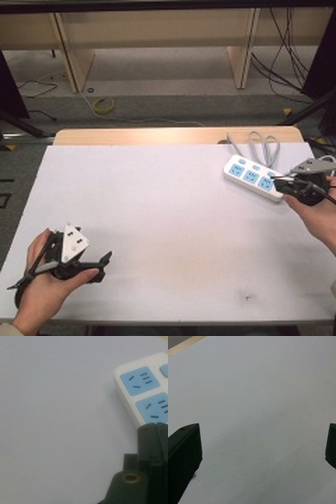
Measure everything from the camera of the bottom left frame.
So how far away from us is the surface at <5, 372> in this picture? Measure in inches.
approx. 11.8 in
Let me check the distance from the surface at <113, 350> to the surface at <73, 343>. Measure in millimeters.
approx. 57 mm
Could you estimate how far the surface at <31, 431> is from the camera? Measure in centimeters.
approx. 24.4 cm
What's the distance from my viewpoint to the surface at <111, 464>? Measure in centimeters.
approx. 21.3 cm
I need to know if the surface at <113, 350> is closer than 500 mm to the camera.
yes
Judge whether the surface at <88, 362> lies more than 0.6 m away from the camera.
no
